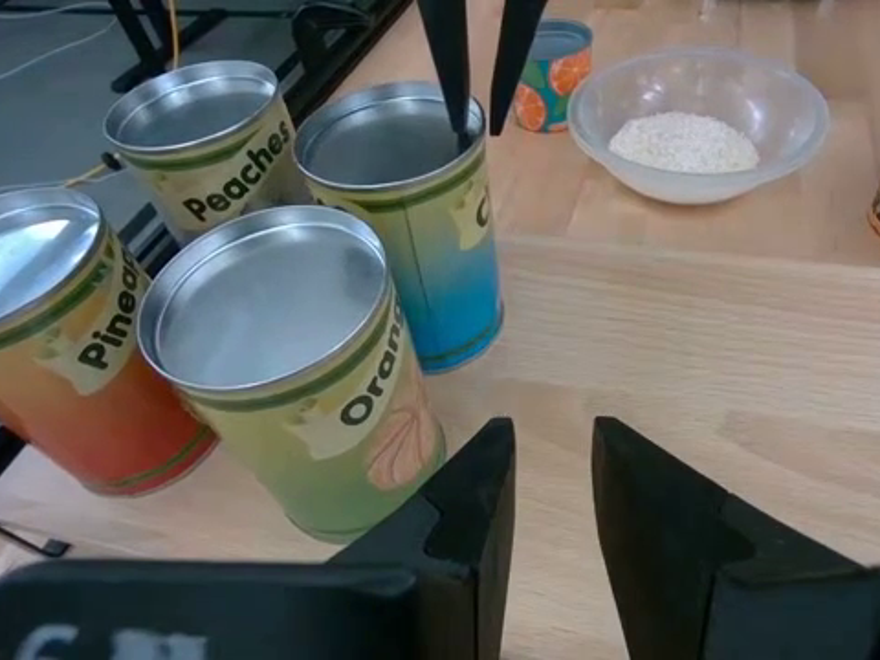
In a re-render with exponential distance fog, which would show weaker contrast, the blue-labelled can near (x=426, y=239) or the Orange can near (x=299, y=374)? Format: JSON
=> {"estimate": "the blue-labelled can"}
To bring the Pineapple can near (x=13, y=349) within the gripper's grasp, should the gripper travel toward the camera image's left side? Format: JSON
=> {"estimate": "yes"}
If the blue-labelled can near (x=426, y=239) shifted slightly left in the frame, would the horizontal distance between the blue-labelled can near (x=426, y=239) and the Pineapple can near (x=13, y=349) shrink? Format: JSON
=> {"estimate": "yes"}
If the Orange can near (x=299, y=374) and the blue-labelled can near (x=426, y=239) swapped places, would the Orange can near (x=299, y=374) end up farther from the camera than it is now? Format: JSON
=> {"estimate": "yes"}
Reading the image from its top edge downward, does the Pineapple can near (x=13, y=349) come before the blue-labelled can near (x=426, y=239)? Format: JSON
=> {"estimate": "no"}
